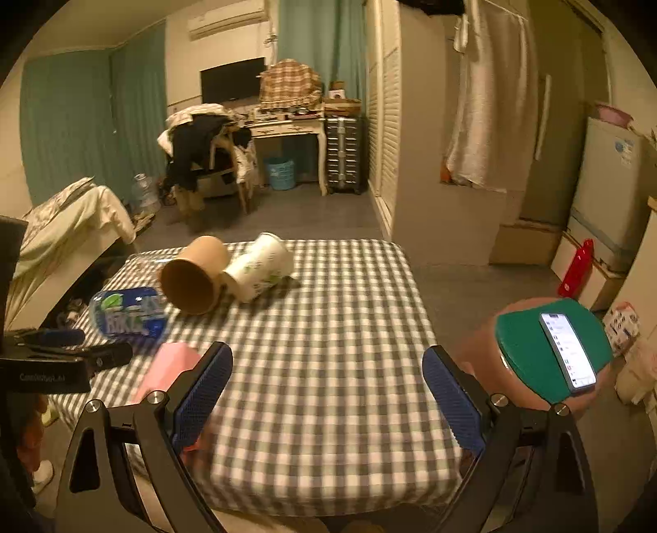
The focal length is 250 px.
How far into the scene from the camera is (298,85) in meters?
1.868

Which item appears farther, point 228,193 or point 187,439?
point 228,193

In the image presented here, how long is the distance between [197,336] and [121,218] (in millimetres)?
1498

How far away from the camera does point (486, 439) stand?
0.172 ft

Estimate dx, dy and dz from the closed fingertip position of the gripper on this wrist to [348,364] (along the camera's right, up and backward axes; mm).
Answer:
(19, -54, -117)

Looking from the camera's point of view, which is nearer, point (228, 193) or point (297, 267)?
point (297, 267)

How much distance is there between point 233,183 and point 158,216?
2.936 ft

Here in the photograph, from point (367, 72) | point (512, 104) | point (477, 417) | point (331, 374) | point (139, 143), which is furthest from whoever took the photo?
point (139, 143)

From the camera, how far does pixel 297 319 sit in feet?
0.994

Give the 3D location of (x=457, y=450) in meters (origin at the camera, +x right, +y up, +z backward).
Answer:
(0.111, -0.151, -0.159)

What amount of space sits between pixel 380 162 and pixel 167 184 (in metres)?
1.640

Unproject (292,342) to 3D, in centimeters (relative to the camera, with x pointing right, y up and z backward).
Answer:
(-4.0, -7.5, -27.3)

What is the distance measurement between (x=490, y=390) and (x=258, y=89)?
109.84 inches

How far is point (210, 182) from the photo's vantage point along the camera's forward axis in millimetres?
2091

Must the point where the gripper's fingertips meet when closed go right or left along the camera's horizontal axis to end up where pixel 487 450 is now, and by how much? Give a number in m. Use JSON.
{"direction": "right", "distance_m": 0.042}

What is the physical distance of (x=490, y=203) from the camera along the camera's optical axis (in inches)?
41.41

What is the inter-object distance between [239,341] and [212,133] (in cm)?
149.1

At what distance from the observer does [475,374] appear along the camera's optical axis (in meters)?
0.347

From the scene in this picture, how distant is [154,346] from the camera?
0.860 ft

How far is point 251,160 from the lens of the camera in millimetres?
1796

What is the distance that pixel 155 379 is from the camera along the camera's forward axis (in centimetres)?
17.1

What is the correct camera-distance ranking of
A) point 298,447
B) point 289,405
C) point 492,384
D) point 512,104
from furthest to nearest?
point 512,104 > point 492,384 > point 289,405 > point 298,447

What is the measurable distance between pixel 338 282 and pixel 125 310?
0.960ft

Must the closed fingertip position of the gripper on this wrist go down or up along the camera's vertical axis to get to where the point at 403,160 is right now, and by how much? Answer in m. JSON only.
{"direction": "up", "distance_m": 0.531}

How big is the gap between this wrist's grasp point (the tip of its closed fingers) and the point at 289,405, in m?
0.123

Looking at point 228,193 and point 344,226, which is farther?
point 228,193

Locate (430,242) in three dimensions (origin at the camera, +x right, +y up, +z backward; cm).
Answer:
(51.6, 16.9, -121.0)
